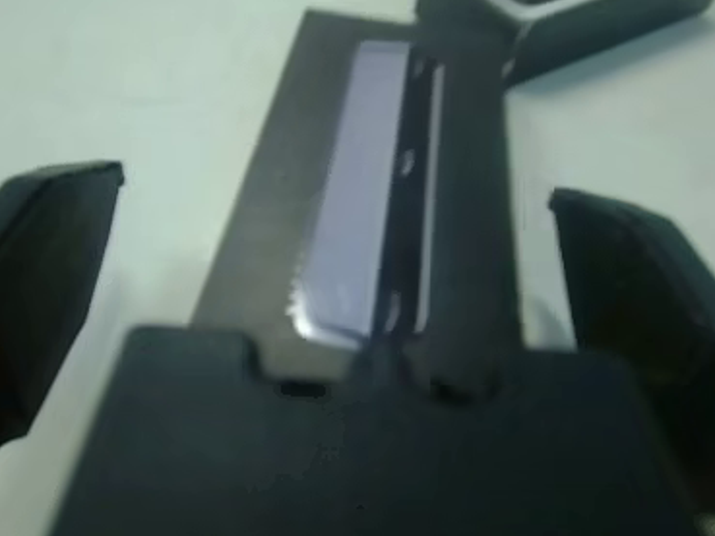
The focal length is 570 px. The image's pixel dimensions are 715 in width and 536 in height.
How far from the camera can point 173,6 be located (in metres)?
0.185

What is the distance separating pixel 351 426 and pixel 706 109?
0.602ft

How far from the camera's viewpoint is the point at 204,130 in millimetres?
150

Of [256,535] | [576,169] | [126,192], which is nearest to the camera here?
[256,535]

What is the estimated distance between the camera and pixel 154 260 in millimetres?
124

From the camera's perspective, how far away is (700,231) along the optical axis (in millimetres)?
150

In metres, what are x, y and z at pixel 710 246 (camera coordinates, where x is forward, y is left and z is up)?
(0.148, -0.089, 0.006)

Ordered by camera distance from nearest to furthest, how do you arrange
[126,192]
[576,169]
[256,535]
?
[256,535] → [126,192] → [576,169]

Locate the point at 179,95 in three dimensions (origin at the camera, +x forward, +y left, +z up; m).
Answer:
(0.158, 0.051, 0.049)

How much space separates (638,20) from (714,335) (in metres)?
0.167

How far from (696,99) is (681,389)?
5.72 inches

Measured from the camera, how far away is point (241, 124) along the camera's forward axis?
153 millimetres

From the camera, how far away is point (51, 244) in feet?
0.279

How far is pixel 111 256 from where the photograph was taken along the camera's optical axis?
12.3cm

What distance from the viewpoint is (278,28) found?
0.604 ft

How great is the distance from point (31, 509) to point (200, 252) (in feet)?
0.186

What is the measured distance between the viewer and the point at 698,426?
7.6 cm

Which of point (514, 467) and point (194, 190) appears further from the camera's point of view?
point (194, 190)

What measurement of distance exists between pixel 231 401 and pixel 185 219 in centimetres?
8.7

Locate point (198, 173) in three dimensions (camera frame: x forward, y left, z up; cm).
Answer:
(14.1, 4.0, 2.4)

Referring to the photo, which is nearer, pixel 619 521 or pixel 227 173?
pixel 619 521

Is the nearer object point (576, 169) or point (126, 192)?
point (126, 192)

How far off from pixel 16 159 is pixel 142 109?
3.4cm
